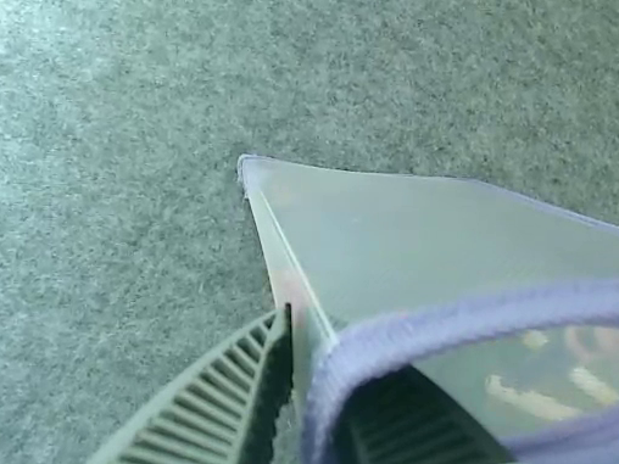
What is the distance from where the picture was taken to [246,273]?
0.28 m

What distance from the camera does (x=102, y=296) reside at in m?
0.26

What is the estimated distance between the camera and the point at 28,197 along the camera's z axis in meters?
0.26

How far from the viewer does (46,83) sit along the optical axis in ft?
0.92

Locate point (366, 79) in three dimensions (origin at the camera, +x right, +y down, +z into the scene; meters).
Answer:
(0.034, -0.091, 0.326)

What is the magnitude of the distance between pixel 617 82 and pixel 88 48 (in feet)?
1.11

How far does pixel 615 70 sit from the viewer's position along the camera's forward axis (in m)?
0.38

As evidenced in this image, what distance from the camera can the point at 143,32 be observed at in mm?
298

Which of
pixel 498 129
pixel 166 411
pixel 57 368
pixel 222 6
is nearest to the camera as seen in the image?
pixel 166 411

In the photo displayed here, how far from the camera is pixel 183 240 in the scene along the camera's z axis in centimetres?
27.7

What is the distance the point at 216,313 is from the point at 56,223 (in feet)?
0.28

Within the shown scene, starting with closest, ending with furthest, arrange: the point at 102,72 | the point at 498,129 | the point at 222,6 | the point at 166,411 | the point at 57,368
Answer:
the point at 166,411 → the point at 57,368 → the point at 102,72 → the point at 222,6 → the point at 498,129

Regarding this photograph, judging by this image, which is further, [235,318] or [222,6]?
[222,6]

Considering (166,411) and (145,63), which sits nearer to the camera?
(166,411)

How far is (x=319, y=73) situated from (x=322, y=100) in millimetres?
17

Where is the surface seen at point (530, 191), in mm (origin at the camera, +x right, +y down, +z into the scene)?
(137, -25, 335)

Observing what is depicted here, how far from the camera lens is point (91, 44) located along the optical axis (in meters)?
0.29

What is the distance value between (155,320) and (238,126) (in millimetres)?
110

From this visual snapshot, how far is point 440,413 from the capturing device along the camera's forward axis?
9.9 cm

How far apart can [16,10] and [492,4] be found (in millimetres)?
284

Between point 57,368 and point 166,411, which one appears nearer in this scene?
point 166,411

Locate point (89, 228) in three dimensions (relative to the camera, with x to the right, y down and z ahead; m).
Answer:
(-0.104, -0.002, 0.267)
